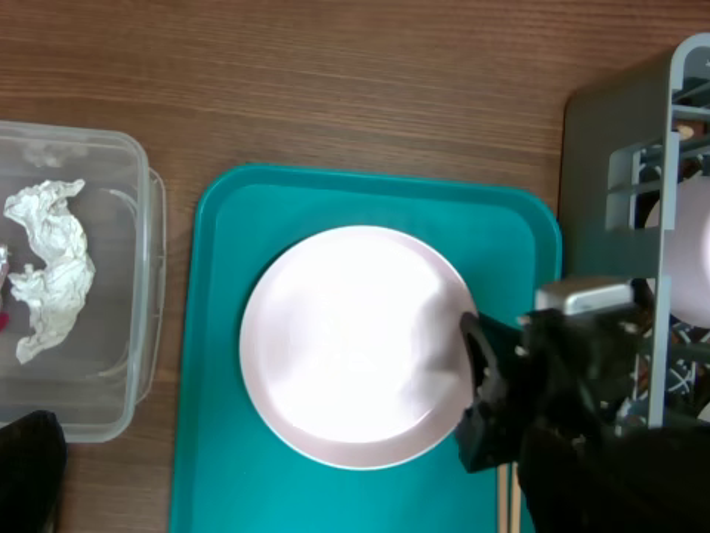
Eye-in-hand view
[request] does the tool need to go right to center on the round white plate seen at <357, 364>
[reply] yes
[request] What is the forward (approach-axis) distance from the jaw tips to the round white plate seen at <357, 364>? Measure in millimeters.
[reply] 247
